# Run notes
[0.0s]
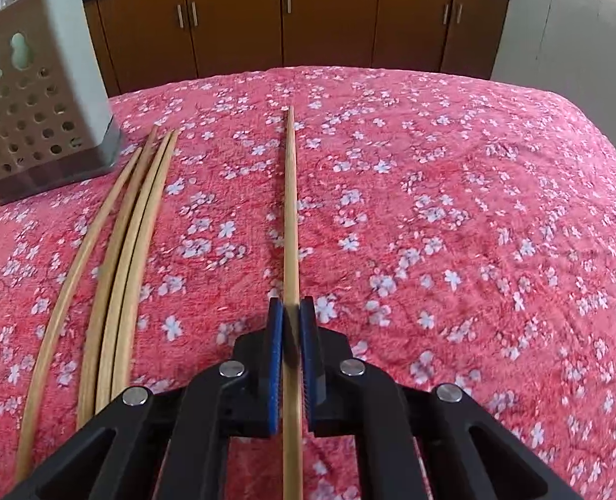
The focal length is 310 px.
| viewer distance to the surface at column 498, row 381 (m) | 0.11 |
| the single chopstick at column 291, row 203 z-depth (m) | 0.16 |
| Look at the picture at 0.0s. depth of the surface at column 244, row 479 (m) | 0.09 |
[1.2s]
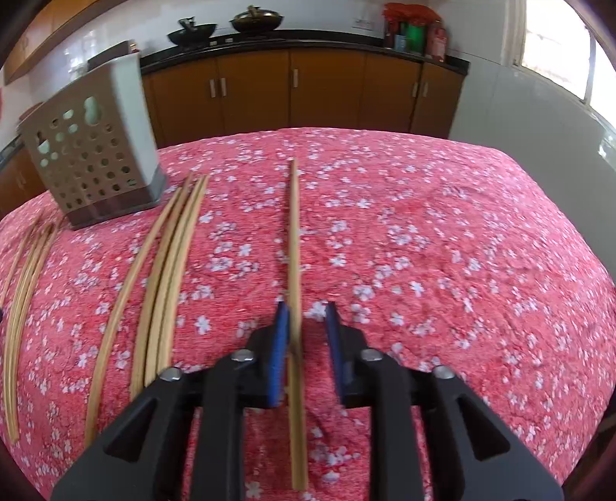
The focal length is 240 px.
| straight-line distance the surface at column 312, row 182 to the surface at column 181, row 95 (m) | 1.25 |
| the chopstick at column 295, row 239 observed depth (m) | 0.16 |
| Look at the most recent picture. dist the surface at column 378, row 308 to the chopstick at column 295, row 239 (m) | 0.07 |
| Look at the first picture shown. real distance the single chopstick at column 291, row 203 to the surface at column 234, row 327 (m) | 0.07 |
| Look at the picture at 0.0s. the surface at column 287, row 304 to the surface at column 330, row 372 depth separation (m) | 0.05 |
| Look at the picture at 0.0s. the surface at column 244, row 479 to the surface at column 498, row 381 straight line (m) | 0.11 |
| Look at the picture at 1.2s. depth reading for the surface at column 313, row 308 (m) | 0.13 |
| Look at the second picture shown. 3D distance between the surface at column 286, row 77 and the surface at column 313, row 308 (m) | 1.29 |
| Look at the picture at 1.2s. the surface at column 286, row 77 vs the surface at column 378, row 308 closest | surface at column 378, row 308 |
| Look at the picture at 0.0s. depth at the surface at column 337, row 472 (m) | 0.09 |
